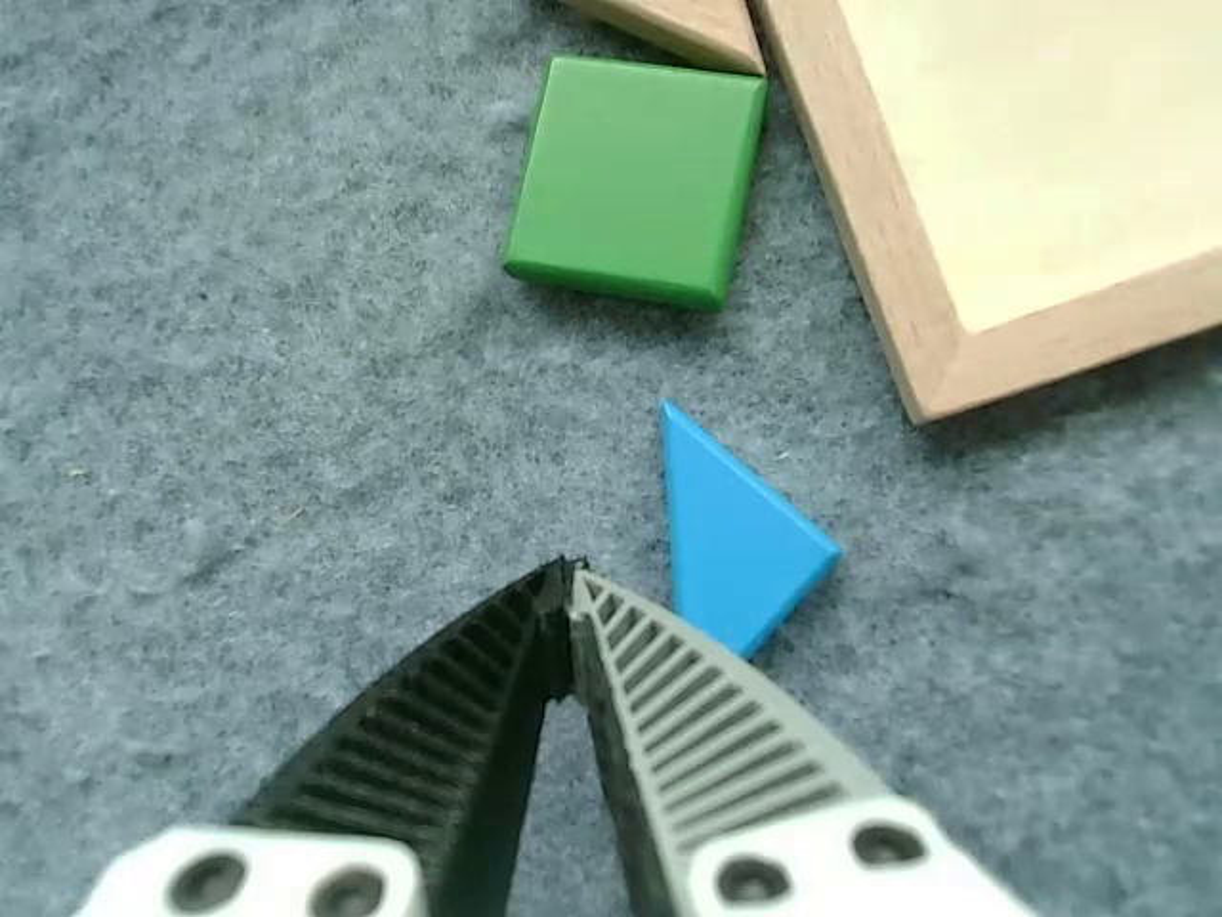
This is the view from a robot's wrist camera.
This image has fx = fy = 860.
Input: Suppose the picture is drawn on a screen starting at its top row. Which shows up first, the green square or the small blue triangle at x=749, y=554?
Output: the green square
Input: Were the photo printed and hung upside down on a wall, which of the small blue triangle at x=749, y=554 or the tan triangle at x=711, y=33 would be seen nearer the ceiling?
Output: the small blue triangle
